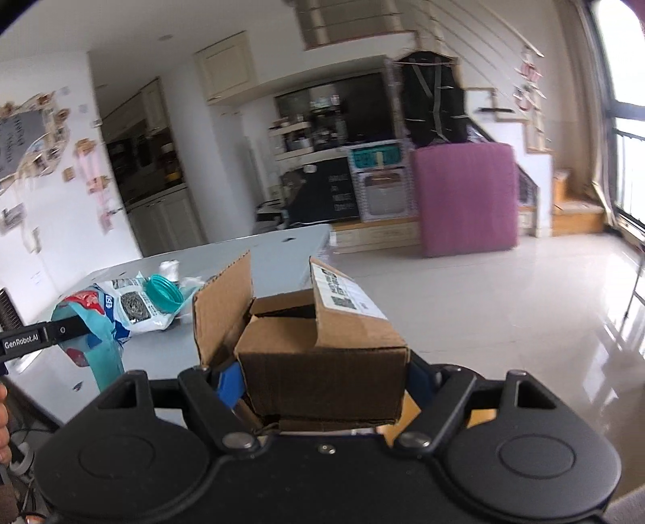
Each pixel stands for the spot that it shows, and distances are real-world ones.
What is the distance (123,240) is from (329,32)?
1932mm

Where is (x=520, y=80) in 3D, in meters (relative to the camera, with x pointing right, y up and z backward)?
(1.363, 1.431, -1.463)

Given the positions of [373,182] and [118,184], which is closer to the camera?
[373,182]

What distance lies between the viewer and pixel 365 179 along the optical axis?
210.1 centimetres

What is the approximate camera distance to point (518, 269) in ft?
5.579

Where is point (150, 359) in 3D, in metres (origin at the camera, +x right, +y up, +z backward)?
(-0.288, -0.127, -0.410)

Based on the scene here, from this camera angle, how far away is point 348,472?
4.9cm

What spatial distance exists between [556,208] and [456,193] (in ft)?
3.182

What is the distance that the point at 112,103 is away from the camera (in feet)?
6.430

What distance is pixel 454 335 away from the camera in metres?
1.362

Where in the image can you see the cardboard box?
(323,355)

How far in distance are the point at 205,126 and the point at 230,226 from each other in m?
0.910

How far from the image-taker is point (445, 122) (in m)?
1.721

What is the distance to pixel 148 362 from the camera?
1.318ft

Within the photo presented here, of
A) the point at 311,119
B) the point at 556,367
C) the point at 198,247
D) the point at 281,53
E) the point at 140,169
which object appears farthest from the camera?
the point at 140,169

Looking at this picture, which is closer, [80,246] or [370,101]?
[80,246]

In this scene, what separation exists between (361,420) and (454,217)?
2011 millimetres

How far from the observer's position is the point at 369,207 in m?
2.209
